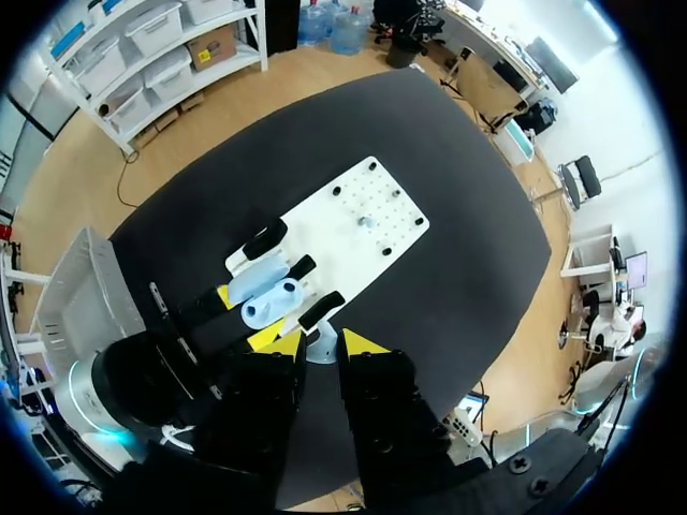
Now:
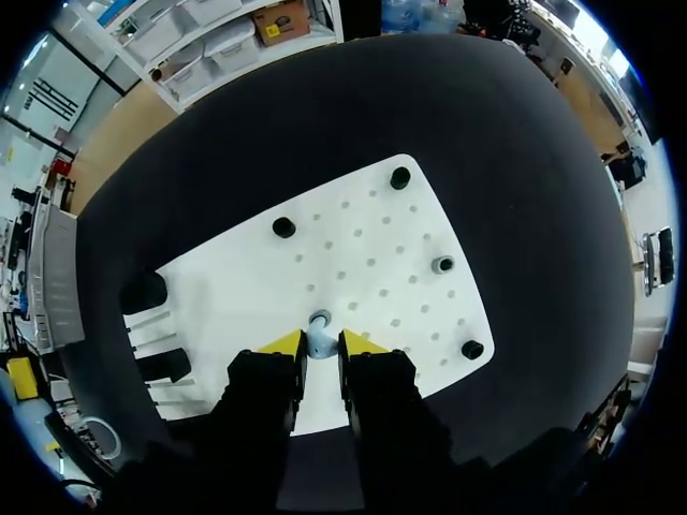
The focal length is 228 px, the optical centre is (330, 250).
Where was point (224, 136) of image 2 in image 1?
[280, 154]
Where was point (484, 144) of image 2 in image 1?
[403, 144]
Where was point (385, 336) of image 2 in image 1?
[387, 223]
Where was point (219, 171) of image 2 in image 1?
[286, 172]
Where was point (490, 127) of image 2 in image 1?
[404, 135]
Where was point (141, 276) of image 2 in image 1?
[277, 223]
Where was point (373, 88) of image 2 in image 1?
[348, 125]
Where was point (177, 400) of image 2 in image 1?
[295, 306]
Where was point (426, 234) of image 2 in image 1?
[388, 185]
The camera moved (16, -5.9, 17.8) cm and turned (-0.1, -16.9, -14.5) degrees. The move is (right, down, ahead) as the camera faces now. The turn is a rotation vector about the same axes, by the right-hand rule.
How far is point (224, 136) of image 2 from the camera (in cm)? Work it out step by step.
Same point in image 1: (280, 154)
Lens distortion: too large to triangulate
Estimated depth ≈ 17.5 cm
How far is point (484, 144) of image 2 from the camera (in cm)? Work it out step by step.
Same point in image 1: (403, 144)
Lens distortion: too large to triangulate
Estimated depth ≈ 14.4 cm
